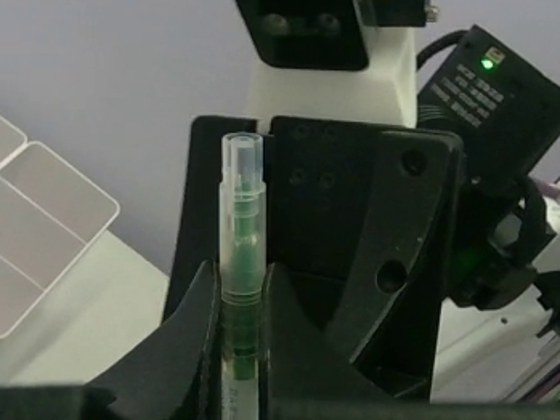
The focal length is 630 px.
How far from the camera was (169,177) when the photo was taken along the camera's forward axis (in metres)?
0.781

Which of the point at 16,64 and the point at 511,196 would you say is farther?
the point at 16,64

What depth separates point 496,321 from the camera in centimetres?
50.8

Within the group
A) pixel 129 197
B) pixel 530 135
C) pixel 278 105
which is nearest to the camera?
pixel 278 105

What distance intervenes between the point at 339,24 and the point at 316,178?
0.159 feet

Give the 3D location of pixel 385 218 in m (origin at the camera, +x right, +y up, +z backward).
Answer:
(0.030, -0.002, -0.176)

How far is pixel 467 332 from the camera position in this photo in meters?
0.502

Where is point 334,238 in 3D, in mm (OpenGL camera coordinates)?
(17, -9, -202)

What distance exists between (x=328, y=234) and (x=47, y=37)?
66.2cm

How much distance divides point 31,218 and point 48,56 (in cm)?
33.0

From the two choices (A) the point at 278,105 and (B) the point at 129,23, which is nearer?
(A) the point at 278,105

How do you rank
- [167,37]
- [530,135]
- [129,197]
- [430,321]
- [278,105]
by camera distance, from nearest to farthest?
[430,321], [278,105], [530,135], [167,37], [129,197]

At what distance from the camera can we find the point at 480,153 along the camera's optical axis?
0.838ft

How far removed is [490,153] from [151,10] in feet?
1.855

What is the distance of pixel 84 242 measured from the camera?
50.9 centimetres

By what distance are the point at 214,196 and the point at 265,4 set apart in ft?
0.205

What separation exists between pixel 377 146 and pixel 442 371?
0.344 metres

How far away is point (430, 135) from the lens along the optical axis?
18.0cm

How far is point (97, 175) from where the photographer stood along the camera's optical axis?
2.603 feet

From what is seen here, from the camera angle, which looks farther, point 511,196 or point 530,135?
point 511,196

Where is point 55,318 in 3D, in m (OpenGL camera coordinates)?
(-0.212, -0.102, -0.588)

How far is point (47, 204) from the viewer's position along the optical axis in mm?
551

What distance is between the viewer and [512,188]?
0.288 m
